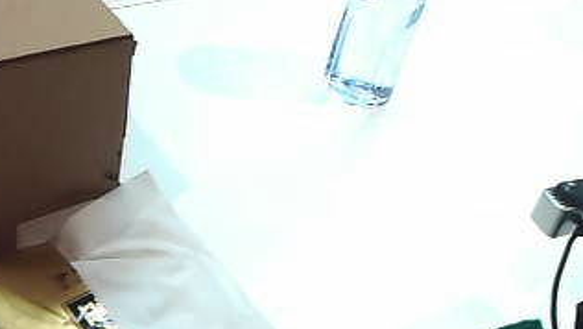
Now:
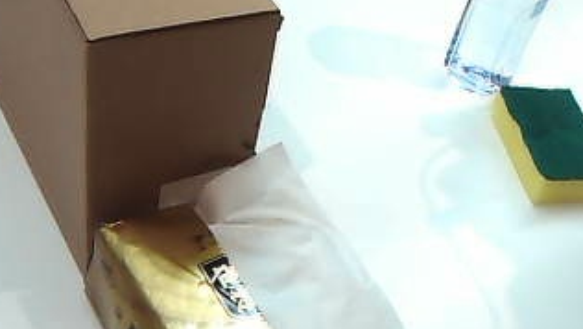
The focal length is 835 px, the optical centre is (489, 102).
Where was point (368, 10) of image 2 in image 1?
[241, 28]
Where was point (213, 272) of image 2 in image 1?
[78, 311]
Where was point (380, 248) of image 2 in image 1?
[263, 270]
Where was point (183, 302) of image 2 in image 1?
out of view
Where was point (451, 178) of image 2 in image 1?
[334, 193]
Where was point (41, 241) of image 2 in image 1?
out of view
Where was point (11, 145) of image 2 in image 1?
out of view
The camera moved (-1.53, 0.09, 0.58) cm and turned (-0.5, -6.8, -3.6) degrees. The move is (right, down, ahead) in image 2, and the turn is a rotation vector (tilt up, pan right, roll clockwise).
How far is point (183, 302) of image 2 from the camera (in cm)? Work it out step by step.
In image 1: out of view, so can't triangulate
Depth ≈ 40.4 cm
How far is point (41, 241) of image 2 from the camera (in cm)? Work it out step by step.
In image 1: out of view, so can't triangulate
Depth ≈ 47.3 cm
